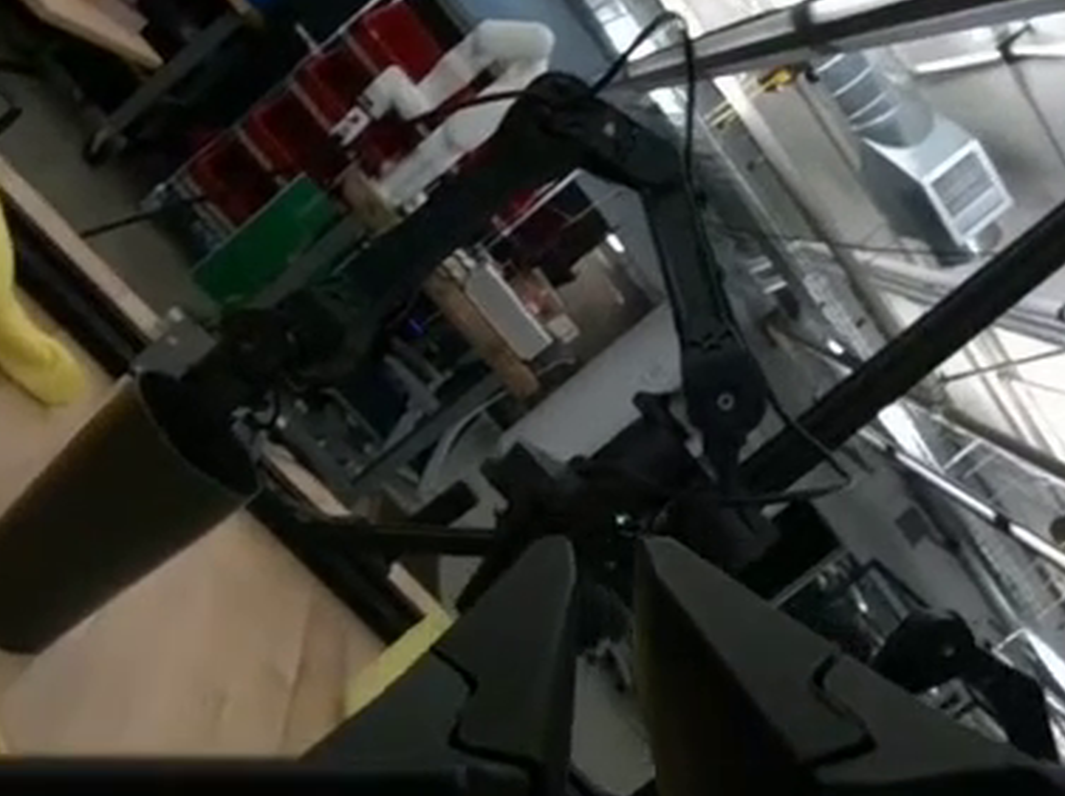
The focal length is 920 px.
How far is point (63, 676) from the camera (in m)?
0.440
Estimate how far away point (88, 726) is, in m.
0.431
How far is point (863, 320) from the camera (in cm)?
437.6
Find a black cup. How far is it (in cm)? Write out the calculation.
Position in the image: (153, 475)
Opposite edges: (46, 472), (146, 572)
Size in pixels = √((146 - 46)² + (572 - 472)²) = 141 px
Actual size ≈ 6.2 cm
Distance = focal length · actual size / size in pixels = 920 · 6.2 / 141 = 40.5 cm
